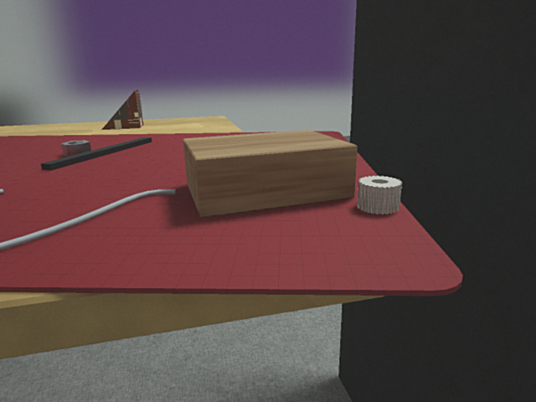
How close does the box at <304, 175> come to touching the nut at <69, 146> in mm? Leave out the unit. 185
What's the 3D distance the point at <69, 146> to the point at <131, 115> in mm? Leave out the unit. 244
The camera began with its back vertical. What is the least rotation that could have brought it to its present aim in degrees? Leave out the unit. 19
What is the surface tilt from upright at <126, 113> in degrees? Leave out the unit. 0
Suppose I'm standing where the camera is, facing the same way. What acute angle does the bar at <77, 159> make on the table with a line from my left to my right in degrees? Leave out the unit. 71
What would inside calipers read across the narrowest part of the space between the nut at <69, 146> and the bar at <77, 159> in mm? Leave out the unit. 10
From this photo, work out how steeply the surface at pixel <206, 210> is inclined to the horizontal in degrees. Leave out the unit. 90
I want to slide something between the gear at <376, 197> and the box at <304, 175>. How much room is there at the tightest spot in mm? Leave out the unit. 9
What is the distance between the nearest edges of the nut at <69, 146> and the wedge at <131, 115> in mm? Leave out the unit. 216
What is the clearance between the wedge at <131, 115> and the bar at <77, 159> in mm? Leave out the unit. 165
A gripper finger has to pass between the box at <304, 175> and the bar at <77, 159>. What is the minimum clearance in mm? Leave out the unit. 151
